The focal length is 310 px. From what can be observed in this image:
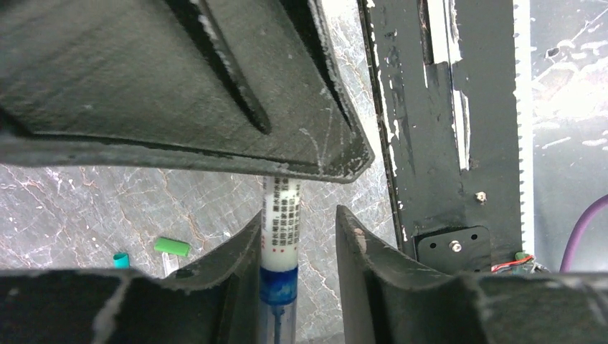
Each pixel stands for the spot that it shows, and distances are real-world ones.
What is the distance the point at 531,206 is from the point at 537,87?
111 millimetres

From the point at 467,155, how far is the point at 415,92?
0.075 m

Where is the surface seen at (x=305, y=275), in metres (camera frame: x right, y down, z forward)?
(-0.004, 0.105, 0.318)

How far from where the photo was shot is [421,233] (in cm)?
30.4

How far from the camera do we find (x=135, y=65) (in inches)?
2.08

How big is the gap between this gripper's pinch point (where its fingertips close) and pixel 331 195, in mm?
145

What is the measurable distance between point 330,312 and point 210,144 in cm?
31.2

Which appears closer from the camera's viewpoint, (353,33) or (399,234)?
(353,33)

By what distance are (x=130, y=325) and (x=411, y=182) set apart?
28.1 centimetres

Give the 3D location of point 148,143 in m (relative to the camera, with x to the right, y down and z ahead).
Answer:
(-0.029, -0.005, 0.055)

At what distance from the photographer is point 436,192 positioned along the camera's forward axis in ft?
0.954

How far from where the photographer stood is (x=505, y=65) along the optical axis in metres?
0.257

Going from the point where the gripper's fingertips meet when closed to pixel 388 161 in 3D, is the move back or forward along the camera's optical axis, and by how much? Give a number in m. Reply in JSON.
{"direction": "forward", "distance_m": 0.135}

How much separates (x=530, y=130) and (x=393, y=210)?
0.456 feet

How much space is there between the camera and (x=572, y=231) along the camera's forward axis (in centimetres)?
30.4

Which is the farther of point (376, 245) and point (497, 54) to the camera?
point (497, 54)

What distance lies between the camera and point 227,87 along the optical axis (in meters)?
0.063

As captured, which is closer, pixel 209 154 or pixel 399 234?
pixel 209 154

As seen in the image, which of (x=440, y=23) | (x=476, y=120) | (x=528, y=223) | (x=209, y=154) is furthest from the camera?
(x=528, y=223)

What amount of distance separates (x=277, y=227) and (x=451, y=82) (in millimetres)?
237

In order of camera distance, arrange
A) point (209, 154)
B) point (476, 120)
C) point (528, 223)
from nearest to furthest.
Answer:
1. point (209, 154)
2. point (476, 120)
3. point (528, 223)

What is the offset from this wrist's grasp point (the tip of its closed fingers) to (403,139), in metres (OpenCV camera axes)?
(0.086, -0.049, 0.128)

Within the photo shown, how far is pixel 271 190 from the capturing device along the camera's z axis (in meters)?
0.086

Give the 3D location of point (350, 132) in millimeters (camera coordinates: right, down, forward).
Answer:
(11, -11, 86)

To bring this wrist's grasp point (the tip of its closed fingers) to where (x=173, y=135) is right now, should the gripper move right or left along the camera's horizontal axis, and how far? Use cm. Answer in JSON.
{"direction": "left", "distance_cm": 2.4}

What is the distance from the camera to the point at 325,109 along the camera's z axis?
8.0cm

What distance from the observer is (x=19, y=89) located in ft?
0.145
